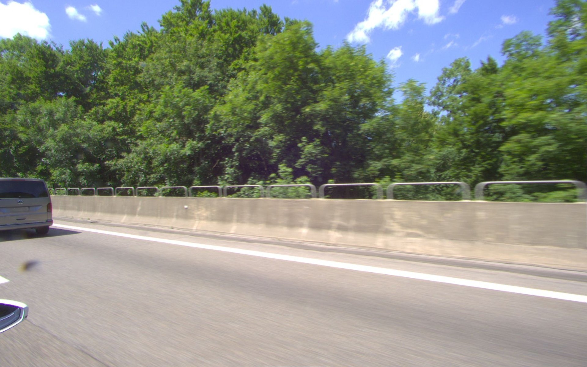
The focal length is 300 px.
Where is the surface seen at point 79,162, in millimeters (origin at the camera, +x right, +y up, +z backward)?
(-20616, 2478, -28811)

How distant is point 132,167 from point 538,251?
23008 mm

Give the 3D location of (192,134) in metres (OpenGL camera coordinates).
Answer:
(-7.62, 3.94, -22.51)

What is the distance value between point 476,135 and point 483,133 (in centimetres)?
40

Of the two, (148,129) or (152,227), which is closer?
(152,227)

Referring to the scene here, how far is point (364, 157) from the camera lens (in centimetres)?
1433

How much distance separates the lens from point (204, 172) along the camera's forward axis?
61.2ft

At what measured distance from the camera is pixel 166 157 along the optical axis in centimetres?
2009

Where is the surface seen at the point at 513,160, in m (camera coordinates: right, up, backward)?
(11.38, 1.44, -15.53)

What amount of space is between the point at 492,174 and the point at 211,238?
17.6 metres

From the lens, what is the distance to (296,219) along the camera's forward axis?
8.69m

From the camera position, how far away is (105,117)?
31.3 meters

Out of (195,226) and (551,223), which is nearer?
(551,223)

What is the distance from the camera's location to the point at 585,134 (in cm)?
940

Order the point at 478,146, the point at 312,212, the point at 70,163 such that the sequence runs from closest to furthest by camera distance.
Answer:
the point at 312,212
the point at 478,146
the point at 70,163

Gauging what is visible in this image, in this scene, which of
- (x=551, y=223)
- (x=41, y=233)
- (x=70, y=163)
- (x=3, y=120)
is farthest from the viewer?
(x=3, y=120)

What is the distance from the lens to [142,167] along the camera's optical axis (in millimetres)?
21476

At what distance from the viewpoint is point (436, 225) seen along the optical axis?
6.71 metres

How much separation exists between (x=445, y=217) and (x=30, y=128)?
35.4m

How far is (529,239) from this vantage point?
5.83 metres

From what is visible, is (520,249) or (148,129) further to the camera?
(148,129)

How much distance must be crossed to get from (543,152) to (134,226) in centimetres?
1543

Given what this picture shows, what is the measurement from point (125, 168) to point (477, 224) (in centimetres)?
2222
